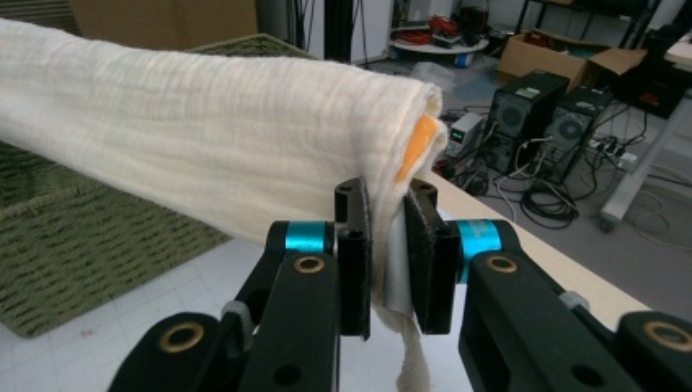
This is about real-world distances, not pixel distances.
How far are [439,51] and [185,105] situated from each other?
2700mm

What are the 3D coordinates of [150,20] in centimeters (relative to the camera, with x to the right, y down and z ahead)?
(-85.4, -76.8, 154.4)

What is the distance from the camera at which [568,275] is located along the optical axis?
1.199ft

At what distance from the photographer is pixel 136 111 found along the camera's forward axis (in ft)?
0.57

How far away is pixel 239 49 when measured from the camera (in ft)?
1.74

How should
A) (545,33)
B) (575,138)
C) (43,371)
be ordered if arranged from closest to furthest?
(43,371), (575,138), (545,33)

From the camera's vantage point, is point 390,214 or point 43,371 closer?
point 390,214

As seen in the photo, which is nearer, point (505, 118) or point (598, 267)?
point (598, 267)

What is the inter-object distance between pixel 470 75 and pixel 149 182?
8.925 ft

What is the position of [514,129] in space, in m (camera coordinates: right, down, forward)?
(0.707, -0.274, 1.477)

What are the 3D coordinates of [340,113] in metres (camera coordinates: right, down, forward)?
(-0.002, -0.027, 0.118)

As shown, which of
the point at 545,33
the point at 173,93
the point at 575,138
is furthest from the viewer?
the point at 545,33

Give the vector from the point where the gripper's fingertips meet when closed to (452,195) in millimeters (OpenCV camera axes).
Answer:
(131, -7, 352)

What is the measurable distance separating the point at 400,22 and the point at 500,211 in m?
1.82

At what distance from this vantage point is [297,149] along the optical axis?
12.9cm

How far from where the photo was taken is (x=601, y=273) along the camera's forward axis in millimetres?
1193

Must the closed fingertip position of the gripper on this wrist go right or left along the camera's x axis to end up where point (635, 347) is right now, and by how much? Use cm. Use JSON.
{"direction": "right", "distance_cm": 3.3}

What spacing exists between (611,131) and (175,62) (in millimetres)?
2347

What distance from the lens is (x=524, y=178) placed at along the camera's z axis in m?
1.58

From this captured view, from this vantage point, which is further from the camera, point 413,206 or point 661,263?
point 661,263

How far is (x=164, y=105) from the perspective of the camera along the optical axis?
16.3 cm

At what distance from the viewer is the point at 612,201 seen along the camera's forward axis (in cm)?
137.9

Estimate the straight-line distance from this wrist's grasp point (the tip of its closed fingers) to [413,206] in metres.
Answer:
0.02

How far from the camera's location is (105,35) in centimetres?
156.5

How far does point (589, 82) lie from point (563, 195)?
3.605 ft

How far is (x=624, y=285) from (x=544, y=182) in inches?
20.39

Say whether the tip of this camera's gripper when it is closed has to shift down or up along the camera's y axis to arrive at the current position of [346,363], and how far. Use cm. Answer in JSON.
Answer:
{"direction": "down", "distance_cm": 12.5}
